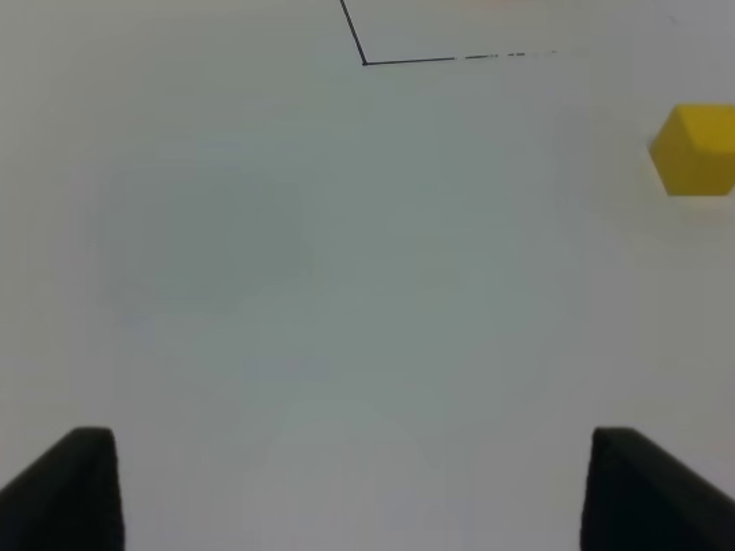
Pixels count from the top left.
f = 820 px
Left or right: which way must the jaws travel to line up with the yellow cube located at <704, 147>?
Right.

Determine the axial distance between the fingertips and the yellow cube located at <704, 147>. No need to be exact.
Around 0.33 meters.

